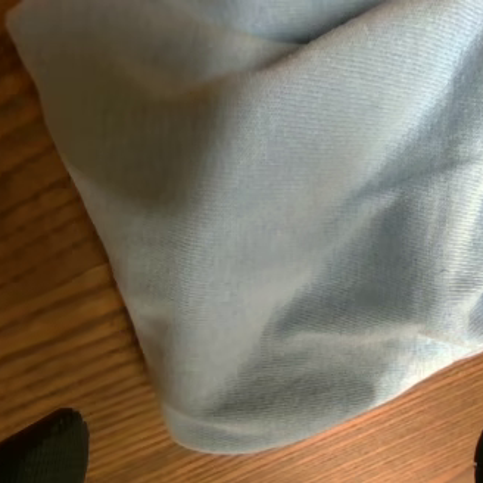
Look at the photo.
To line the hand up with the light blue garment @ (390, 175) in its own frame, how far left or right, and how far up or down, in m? right by 0.024 and up by 0.044
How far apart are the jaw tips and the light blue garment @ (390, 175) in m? 0.059
